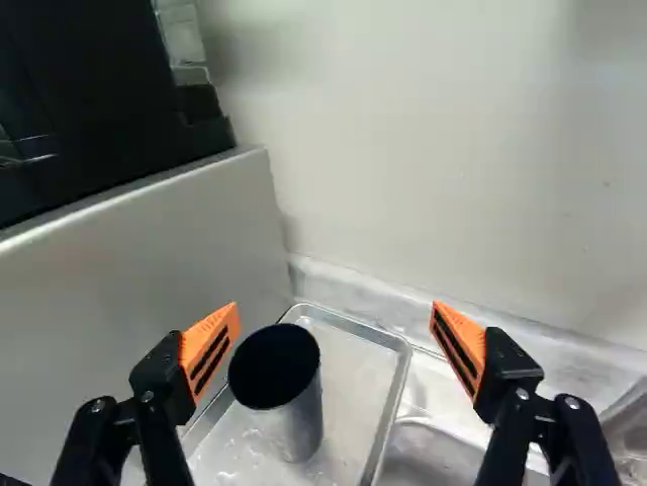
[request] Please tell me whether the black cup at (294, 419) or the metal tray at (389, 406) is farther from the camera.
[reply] metal tray
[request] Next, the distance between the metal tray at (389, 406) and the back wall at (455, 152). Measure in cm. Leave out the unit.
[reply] 34.5
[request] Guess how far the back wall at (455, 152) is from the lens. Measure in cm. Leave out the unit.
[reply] 28.5
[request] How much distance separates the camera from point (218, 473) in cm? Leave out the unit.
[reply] 29.2
